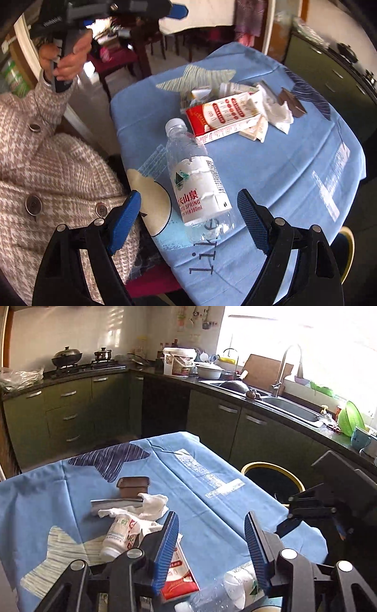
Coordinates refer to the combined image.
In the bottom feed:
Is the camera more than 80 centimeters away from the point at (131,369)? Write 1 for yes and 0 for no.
1
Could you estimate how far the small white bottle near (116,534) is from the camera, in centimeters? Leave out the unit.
26.9
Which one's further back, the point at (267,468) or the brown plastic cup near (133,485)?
point at (267,468)
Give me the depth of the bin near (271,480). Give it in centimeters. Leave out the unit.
68.3
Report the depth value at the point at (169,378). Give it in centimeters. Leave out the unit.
132.7
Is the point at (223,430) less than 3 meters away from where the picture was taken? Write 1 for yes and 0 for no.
1
